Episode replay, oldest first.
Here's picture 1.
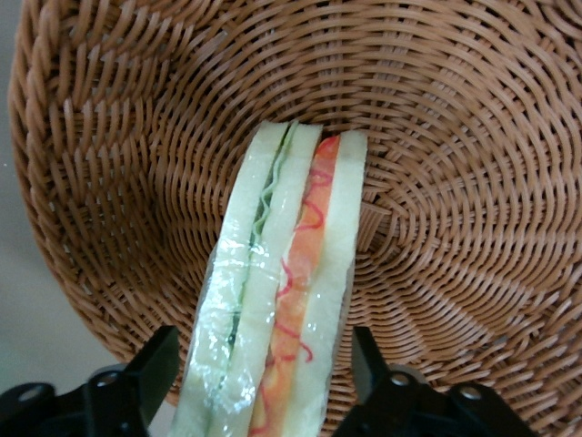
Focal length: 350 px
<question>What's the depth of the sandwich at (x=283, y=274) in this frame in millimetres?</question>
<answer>127</answer>
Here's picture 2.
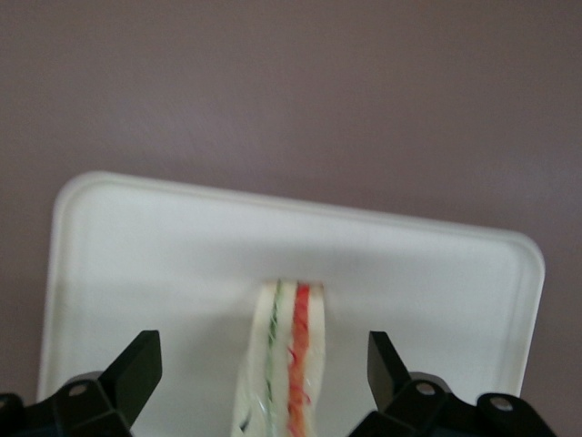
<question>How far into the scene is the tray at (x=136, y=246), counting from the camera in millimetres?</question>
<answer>266</answer>
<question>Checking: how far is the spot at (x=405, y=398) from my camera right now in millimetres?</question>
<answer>100</answer>
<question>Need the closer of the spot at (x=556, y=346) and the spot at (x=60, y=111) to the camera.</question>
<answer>spot at (x=60, y=111)</answer>
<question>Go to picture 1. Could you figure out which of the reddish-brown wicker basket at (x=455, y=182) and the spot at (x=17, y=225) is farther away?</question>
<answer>spot at (x=17, y=225)</answer>
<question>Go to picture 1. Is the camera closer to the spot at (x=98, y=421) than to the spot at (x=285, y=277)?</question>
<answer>yes</answer>
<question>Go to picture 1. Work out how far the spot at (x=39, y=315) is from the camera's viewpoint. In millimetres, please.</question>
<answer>274</answer>
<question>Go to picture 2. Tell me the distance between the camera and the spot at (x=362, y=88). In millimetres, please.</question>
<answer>269</answer>
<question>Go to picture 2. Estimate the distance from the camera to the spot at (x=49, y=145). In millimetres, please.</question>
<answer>259</answer>
